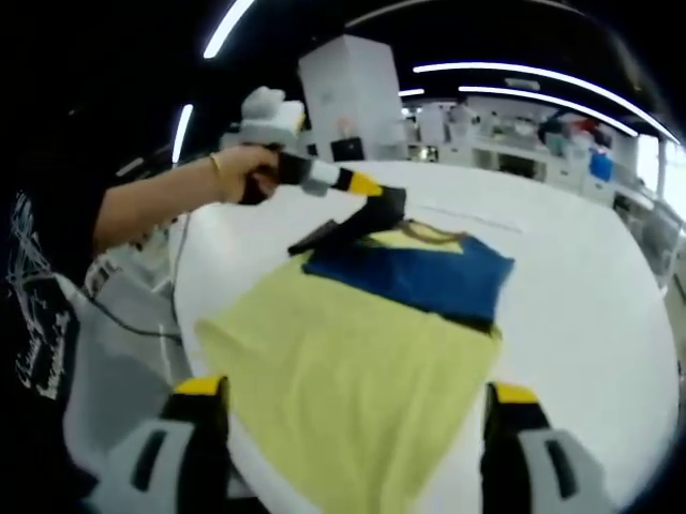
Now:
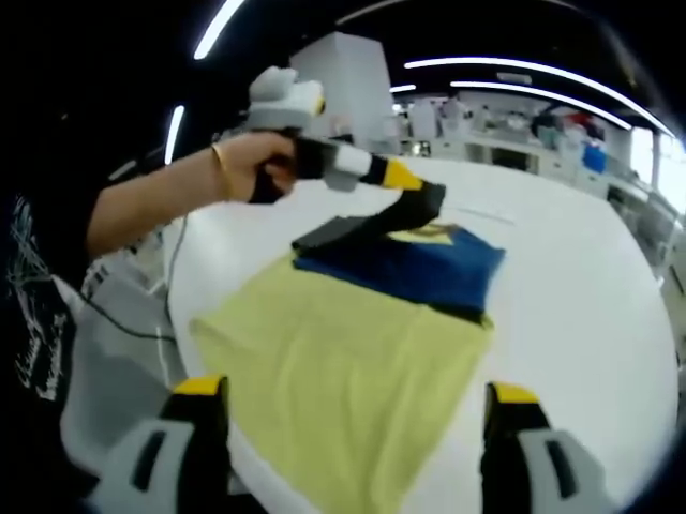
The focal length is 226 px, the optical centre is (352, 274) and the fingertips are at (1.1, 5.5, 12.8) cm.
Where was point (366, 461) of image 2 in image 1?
[376, 462]
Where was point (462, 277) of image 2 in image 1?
[471, 287]
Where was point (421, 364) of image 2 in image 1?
[432, 371]
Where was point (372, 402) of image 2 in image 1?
[382, 405]
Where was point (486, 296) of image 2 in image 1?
[495, 305]
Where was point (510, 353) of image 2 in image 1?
[519, 363]
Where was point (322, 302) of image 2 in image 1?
[331, 307]
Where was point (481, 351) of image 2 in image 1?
[492, 361]
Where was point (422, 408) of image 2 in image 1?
[434, 413]
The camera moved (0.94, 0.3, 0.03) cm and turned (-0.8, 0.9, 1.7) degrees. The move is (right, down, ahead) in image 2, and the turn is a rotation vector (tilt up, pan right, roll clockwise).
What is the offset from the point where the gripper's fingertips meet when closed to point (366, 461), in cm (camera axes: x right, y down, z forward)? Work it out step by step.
In image 1: (376, 462)
Lens distortion: too large to triangulate
Depth by eye ~ 13.0 cm
Right of the camera ~ 1.1 cm
Down from the camera ~ 14.4 cm
Offset = (right, down, depth) - fingertips = (1.1, 14.4, 13.0) - (1.1, 5.5, 12.8) = (0.0, 8.9, 0.2) cm
Between the fingers? no
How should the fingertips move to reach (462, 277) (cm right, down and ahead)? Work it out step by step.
In image 1: (471, 287)
Lens distortion: small
Without the rotation = (471, 287) rotated by (0.8, -0.9, -1.7) degrees = (467, 280)
Shift in x = 467 - 462 = 5 px, too small to triangulate
Depth by eye ~ 26.7 cm
Right of the camera ~ 14.2 cm
Down from the camera ~ 0.4 cm
Offset = (right, down, depth) - fingertips = (14.2, 0.4, 26.7) - (1.1, 5.5, 12.8) = (13.1, -5.1, 13.9) cm
Between the fingers? no
